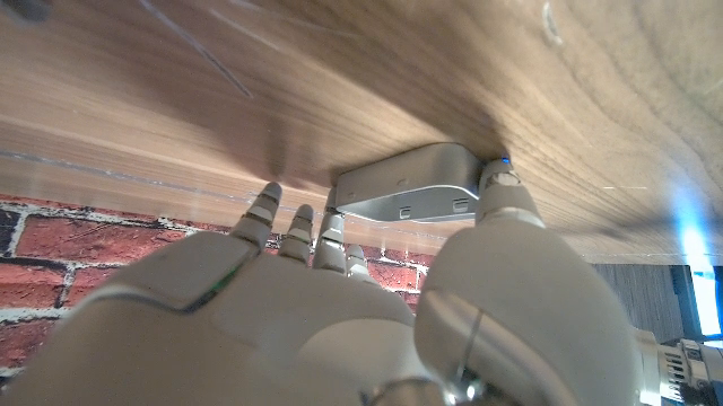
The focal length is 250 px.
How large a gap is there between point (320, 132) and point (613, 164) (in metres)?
0.15

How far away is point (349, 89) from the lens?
9.2 cm

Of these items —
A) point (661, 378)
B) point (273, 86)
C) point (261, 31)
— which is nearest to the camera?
point (261, 31)

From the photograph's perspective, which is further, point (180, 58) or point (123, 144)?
point (123, 144)

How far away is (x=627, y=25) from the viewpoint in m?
0.06

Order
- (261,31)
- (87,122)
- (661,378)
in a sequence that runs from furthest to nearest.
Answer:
1. (661,378)
2. (87,122)
3. (261,31)

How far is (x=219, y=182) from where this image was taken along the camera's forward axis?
21.3 cm

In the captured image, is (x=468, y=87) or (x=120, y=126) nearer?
(x=468, y=87)

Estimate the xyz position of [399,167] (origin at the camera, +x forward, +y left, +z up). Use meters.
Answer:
(0.130, -0.017, 0.021)

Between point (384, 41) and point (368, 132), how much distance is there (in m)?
0.05

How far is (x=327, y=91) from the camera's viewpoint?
0.310 feet

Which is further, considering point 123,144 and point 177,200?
point 177,200

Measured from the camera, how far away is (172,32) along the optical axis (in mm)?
75

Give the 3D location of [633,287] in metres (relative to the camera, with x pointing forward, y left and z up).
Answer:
(1.415, -1.506, -0.393)

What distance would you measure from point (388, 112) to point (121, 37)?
0.09m

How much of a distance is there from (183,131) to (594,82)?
6.99 inches

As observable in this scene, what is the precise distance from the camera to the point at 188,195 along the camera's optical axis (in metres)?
0.27

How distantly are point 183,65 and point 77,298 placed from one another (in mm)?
501

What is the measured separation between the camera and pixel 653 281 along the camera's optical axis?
1475mm

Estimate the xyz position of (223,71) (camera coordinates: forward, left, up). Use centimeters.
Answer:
(8.8, 5.0, 4.6)

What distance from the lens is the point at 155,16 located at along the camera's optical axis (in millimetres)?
70

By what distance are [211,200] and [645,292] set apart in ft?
7.05

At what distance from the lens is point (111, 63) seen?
89mm
